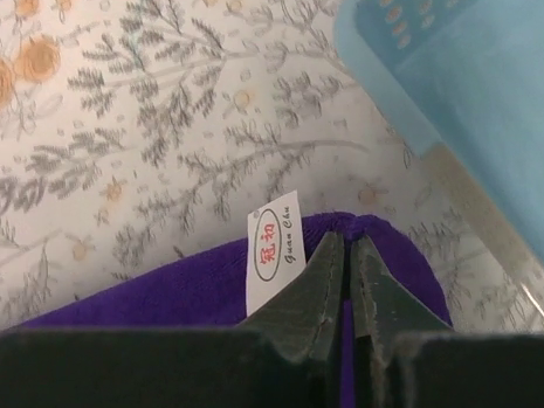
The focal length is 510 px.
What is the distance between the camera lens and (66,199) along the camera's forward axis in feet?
1.074

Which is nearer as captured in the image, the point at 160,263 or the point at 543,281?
the point at 543,281

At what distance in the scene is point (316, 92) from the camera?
10.79 inches

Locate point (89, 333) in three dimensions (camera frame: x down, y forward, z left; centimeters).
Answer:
(0.9, 3.7, 1.2)

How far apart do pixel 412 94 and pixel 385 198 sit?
0.056 m

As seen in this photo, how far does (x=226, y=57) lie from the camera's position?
29.3 centimetres

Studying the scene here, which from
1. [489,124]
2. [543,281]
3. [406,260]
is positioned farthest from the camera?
[489,124]

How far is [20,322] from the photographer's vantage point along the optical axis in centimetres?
33.6

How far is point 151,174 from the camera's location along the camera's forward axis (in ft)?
1.009

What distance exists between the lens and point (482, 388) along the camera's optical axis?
30 millimetres

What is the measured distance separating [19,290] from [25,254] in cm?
2.2

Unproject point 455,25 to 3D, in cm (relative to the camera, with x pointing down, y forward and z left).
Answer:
(-9.2, 24.5, -9.4)

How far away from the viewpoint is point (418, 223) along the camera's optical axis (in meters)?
0.253

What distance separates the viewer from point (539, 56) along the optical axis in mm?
231

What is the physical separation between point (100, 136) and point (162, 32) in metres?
0.072

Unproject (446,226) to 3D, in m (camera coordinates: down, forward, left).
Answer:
(0.011, 0.248, -0.088)

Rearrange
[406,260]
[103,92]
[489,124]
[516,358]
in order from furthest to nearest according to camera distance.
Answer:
[103,92], [489,124], [406,260], [516,358]

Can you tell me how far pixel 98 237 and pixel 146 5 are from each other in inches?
5.57

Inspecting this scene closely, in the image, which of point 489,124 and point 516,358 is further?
point 489,124

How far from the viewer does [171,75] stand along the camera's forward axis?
30.5 centimetres

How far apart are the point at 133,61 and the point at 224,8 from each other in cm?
6.3

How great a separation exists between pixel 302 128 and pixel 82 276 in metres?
0.159
